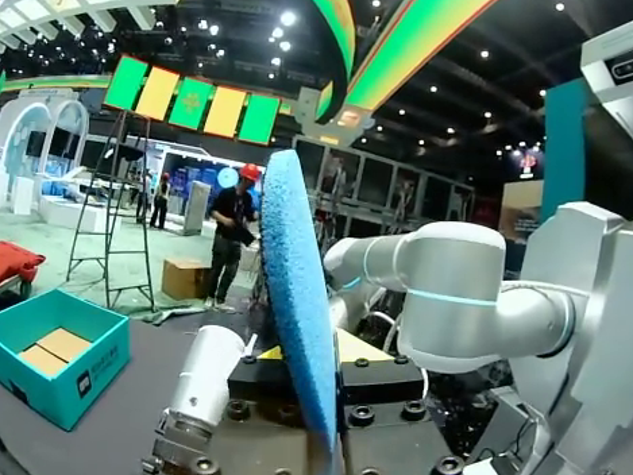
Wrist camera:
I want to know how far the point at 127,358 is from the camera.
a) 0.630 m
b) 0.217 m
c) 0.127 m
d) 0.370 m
a)

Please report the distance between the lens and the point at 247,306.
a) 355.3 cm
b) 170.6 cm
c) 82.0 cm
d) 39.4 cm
a)

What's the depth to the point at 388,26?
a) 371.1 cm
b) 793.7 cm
a)

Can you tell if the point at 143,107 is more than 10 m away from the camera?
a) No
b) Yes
a)

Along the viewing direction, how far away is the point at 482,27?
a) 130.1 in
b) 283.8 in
a)

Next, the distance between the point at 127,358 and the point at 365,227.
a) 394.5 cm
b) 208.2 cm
b)

